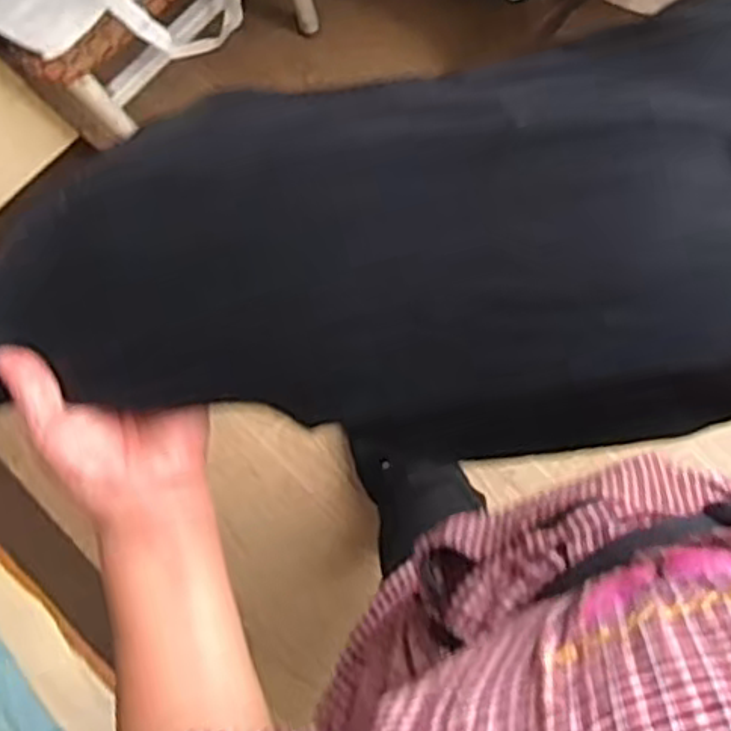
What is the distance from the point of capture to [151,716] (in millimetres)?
447

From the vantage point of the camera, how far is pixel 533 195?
1.215ft

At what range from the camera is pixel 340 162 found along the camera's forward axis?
431 mm

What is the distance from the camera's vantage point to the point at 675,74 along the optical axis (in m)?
0.35

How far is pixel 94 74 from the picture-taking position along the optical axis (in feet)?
3.70

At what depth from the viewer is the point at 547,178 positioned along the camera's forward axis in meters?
0.37

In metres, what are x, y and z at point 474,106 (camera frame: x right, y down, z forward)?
(0.051, -0.121, 0.400)

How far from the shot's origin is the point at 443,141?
40.2cm

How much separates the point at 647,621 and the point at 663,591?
0.03 meters

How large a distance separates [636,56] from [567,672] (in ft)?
0.82

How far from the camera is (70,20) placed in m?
1.06

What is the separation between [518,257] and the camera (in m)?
0.37

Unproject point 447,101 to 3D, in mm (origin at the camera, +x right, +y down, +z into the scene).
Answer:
(40, -126, 412)

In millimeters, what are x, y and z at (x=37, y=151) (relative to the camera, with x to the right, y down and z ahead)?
(-487, -324, 1346)
